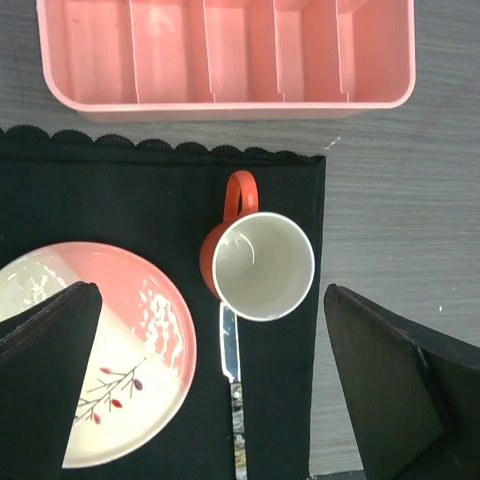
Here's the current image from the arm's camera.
Do you disagree or agree: the gripper isn't to the left of the orange mug in the wrist camera image.
disagree
Turn this picture through a full turn: is the fabric at (17,190) then on the left or right of it?
left
If someone wants the gripper to touch the orange mug, which way, left or right, should they move it in the camera's view?
right
